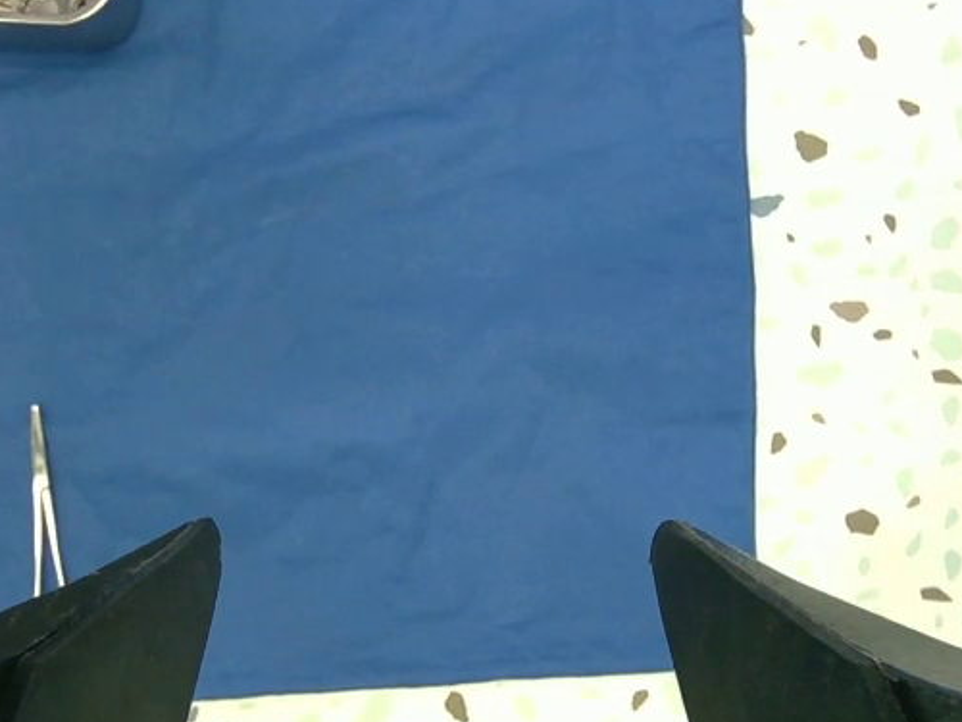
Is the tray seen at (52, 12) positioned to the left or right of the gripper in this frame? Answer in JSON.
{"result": "left"}
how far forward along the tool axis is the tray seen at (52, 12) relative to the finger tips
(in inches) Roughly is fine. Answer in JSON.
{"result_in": 13}
